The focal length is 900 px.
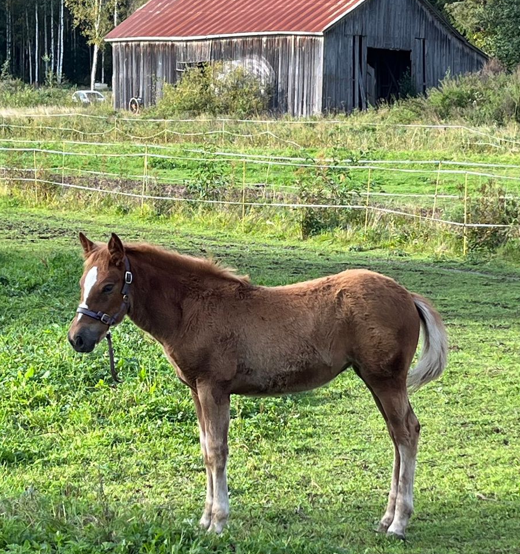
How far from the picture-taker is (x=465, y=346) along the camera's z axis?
378 inches

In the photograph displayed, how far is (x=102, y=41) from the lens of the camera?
55.4m

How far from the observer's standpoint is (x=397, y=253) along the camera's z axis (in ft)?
48.9

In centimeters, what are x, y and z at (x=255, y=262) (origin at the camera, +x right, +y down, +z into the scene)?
(-7, -22, 1395)

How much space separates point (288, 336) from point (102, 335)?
1084 millimetres

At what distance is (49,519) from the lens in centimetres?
452

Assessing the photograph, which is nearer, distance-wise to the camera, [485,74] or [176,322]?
[176,322]

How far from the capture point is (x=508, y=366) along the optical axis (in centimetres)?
883

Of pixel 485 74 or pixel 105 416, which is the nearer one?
pixel 105 416

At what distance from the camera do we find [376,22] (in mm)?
34518

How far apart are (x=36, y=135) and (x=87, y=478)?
77.6 ft

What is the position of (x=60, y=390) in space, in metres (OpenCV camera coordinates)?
(-1.71, 0.97, 7.72)

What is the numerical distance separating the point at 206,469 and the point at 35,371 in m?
2.80

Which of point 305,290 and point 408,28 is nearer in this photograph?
point 305,290

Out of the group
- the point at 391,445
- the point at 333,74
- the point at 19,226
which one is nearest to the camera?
the point at 391,445

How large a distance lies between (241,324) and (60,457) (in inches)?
86.1

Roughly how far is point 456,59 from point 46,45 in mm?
36270

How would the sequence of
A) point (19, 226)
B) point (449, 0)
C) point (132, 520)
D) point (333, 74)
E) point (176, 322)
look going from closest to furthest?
point (132, 520)
point (176, 322)
point (19, 226)
point (333, 74)
point (449, 0)

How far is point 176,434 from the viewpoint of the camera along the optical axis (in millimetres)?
7065

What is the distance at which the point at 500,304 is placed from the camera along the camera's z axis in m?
11.5

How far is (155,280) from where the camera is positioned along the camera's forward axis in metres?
5.40

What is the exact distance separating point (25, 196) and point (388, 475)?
16005 mm

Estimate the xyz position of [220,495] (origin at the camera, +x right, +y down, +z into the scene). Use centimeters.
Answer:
(-23, 127, 521)
